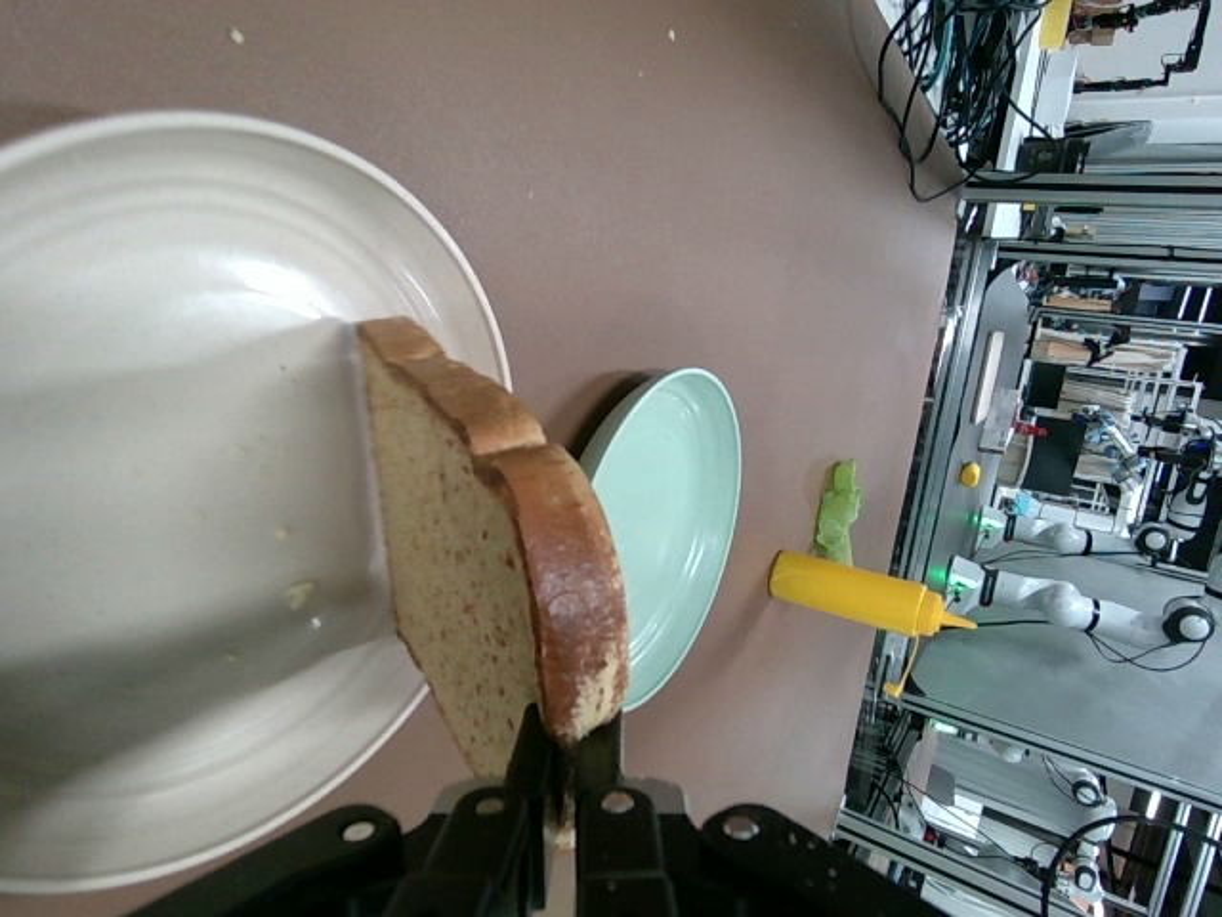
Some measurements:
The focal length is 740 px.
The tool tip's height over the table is 126 millimetres.
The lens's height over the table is 203 millimetres.
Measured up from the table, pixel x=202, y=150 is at 17 millimetres.
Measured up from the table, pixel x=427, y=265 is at 16 millimetres.
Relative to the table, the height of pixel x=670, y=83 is 0 millimetres.
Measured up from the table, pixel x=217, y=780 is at 18 millimetres.
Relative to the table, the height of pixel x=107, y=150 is 20 millimetres.
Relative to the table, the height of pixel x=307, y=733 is 18 millimetres.
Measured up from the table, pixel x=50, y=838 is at 18 millimetres.
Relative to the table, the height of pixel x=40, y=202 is 17 millimetres.
